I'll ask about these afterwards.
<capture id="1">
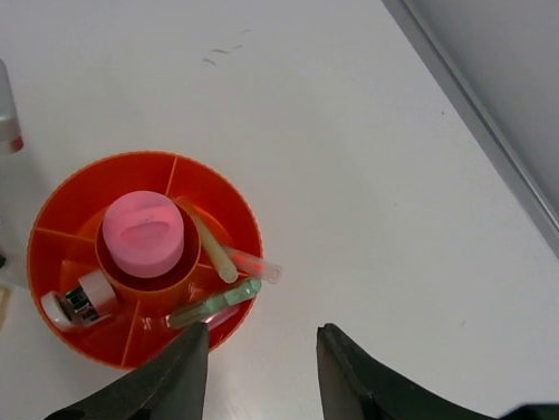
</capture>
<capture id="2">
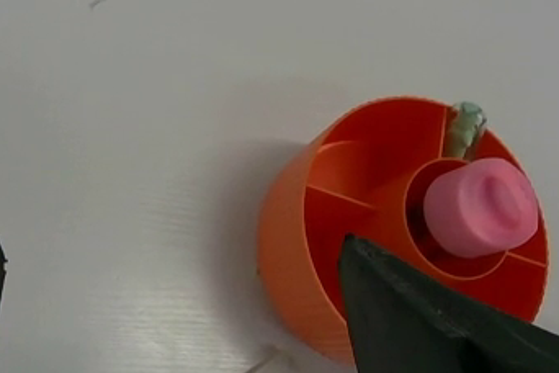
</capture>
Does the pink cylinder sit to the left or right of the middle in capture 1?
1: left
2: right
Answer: 1: left
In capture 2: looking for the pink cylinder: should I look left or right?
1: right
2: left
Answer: 1: right
